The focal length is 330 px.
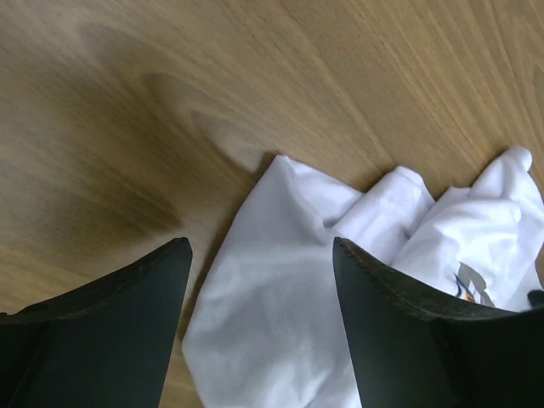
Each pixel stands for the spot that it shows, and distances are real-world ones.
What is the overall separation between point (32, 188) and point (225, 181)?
0.260 ft

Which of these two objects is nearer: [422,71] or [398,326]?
[398,326]

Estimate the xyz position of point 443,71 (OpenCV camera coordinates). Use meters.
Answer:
(0.099, -0.080, 0.193)

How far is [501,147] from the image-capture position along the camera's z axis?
0.237m

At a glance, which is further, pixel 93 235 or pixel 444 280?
pixel 444 280

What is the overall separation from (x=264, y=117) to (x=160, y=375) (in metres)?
0.116

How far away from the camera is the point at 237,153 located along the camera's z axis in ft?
0.525

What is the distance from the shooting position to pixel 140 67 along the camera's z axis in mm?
132

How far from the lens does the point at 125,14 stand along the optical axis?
0.407 ft

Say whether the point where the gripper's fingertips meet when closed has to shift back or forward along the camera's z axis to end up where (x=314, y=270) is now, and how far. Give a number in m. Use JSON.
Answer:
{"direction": "forward", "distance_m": 0.026}

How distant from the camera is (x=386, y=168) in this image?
0.658 ft

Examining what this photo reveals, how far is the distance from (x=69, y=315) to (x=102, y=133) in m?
0.091

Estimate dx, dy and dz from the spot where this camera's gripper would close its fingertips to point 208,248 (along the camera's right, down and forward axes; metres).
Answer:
(-0.028, 0.004, 0.022)

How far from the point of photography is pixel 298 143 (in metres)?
0.171

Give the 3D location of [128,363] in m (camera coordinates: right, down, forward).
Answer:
(-0.038, 0.040, 0.086)

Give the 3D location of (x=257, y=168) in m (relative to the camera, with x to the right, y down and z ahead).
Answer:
(-0.008, -0.020, 0.167)

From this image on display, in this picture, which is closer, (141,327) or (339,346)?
(141,327)

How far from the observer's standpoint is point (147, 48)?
0.131 m

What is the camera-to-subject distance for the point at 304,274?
175 mm

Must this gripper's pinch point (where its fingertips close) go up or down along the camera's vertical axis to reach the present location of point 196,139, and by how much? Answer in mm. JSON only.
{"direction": "up", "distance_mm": 47}

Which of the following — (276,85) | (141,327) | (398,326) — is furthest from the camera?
(276,85)

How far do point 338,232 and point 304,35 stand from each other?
0.330 ft

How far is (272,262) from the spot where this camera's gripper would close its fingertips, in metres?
0.027

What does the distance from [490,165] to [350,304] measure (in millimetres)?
184

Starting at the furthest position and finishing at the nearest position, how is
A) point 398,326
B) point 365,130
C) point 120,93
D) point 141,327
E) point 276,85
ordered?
point 365,130
point 276,85
point 120,93
point 141,327
point 398,326

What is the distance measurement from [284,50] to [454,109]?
4.76 inches

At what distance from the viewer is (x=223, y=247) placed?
169mm
